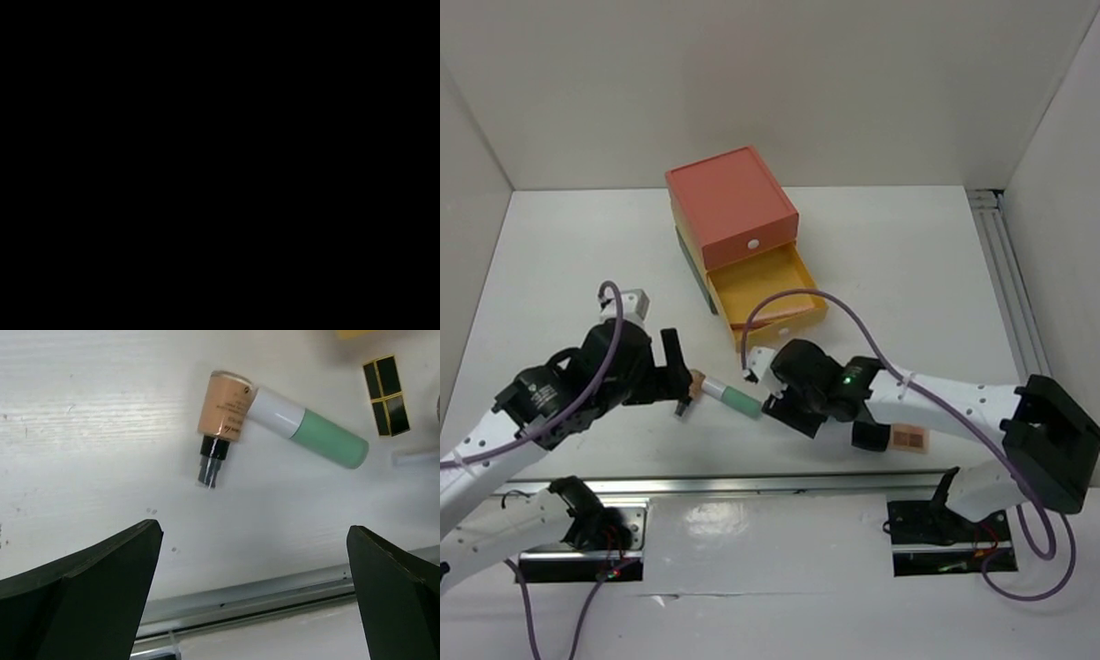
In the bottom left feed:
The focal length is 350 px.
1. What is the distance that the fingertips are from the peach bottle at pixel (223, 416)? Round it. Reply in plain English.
It measures 15 centimetres.
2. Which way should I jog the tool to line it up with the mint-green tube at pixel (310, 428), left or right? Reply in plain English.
My answer: right.
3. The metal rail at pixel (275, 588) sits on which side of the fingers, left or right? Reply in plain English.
Right.
